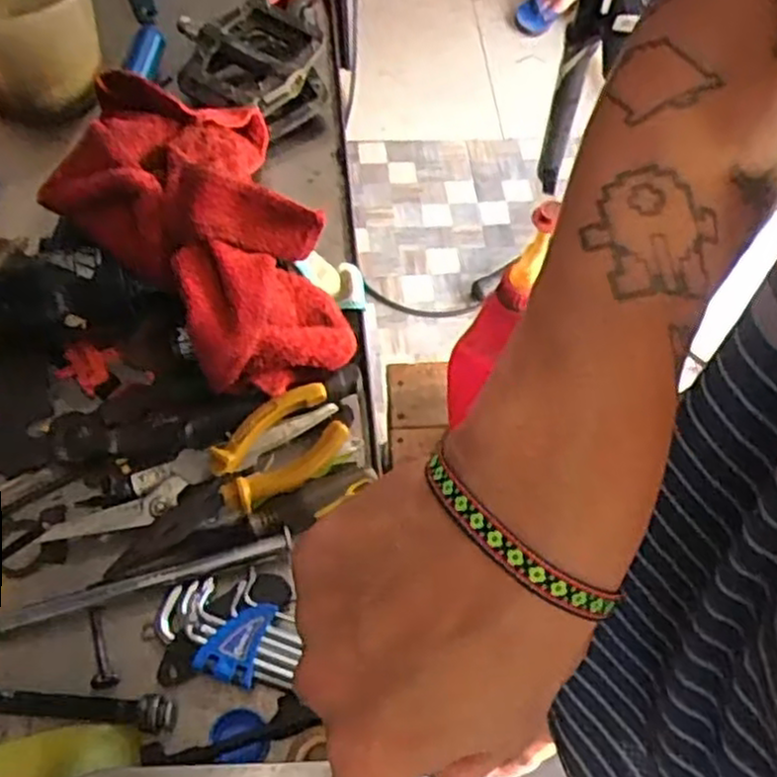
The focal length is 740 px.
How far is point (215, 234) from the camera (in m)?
0.42
